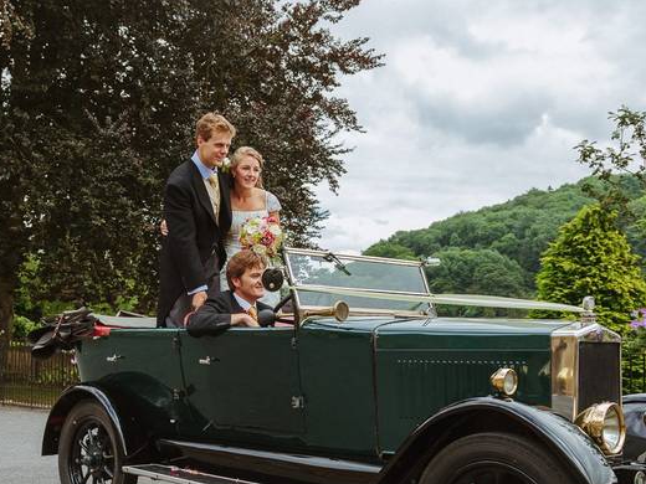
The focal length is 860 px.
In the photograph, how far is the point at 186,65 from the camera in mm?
16245

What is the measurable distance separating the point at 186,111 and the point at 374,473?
12.9m

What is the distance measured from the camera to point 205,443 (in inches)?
203

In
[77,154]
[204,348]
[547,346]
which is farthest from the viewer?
[77,154]

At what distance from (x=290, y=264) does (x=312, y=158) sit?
1349 centimetres

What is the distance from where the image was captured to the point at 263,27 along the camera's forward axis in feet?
59.3

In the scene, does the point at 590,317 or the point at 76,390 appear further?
the point at 76,390

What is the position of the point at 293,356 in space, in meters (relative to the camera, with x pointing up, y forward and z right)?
(-0.62, 4.59, -0.16)

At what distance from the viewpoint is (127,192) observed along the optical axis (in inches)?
631

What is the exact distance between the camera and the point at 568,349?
394 centimetres

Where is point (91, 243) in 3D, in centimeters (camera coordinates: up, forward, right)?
(-3, 1568, -433)

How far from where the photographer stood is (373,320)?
4637 mm

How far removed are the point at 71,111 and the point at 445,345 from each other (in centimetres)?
1441

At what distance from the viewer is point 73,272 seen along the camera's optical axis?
609 inches

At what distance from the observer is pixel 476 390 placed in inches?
159

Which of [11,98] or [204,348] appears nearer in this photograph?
[204,348]

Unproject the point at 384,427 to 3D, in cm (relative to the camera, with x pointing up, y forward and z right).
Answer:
(-92, 428, 30)

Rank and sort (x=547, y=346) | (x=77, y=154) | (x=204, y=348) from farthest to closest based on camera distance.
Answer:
(x=77, y=154) > (x=204, y=348) > (x=547, y=346)

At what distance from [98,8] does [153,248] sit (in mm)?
4818

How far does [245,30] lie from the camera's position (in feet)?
56.2

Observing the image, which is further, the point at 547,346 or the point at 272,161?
the point at 272,161

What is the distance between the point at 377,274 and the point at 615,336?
157 centimetres

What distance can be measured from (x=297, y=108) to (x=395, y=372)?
1431 cm
